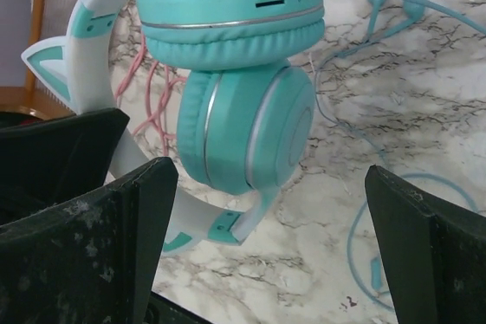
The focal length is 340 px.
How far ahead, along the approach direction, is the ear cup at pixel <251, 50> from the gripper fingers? 3.4 centimeters
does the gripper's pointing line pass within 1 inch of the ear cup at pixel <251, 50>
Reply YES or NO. NO
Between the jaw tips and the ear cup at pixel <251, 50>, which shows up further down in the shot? the jaw tips
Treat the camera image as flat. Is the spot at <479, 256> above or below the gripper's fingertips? below
